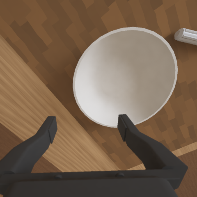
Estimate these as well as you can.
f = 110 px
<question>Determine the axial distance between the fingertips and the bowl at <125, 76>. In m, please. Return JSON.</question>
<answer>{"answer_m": 0.072}</answer>
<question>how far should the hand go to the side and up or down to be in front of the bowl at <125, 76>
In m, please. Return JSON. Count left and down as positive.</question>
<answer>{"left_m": -0.064, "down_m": -0.038}</answer>
